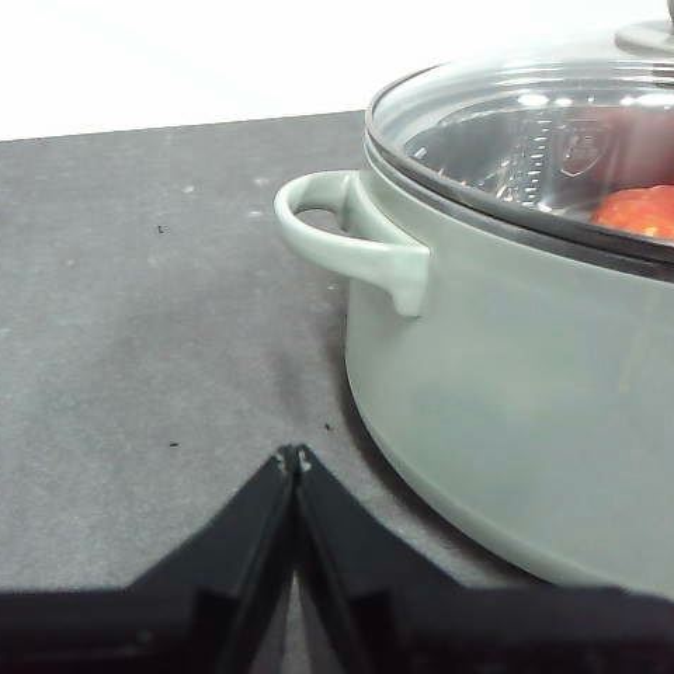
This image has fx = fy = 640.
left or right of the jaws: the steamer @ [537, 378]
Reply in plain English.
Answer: Confirmed: right.
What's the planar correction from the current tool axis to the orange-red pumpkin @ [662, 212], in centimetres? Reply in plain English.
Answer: You'd go 14.5 cm right and 3.0 cm up.
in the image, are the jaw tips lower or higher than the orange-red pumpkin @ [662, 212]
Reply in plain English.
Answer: In the image, the jaw tips appear lower than the orange-red pumpkin @ [662, 212].
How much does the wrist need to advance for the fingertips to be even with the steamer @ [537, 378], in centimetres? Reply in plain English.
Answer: 5.0 cm along the approach axis.
